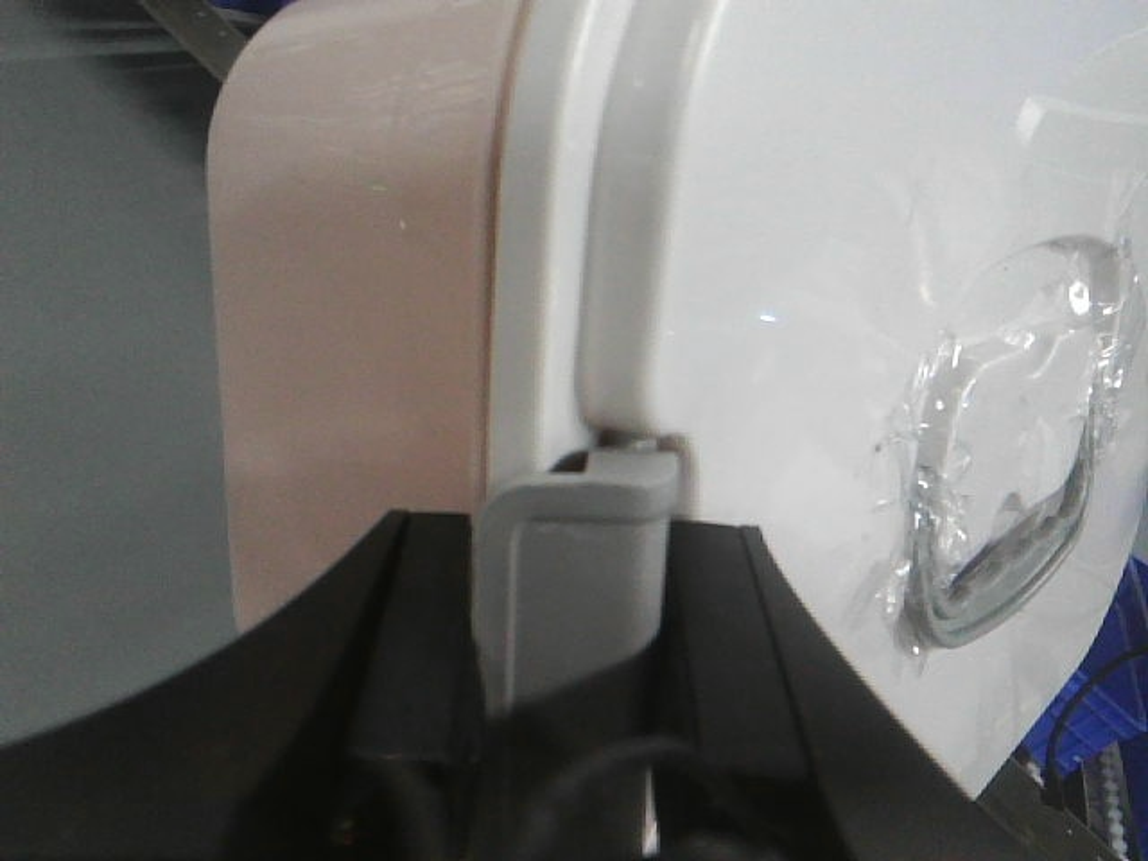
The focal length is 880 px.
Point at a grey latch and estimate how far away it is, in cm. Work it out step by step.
Pixel: (567, 542)
Opposite edges: (476, 579), (662, 586)
Size in pixels = √((662 − 476)² + (586 − 579)²) = 186 px
True size ≈ 2.0 cm
Depth = focal length × true size ÷ size in pixels = 880 × 2.0 ÷ 186 = 9.5 cm
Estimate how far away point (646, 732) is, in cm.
9.5
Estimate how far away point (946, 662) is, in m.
0.217
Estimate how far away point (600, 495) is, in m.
0.095
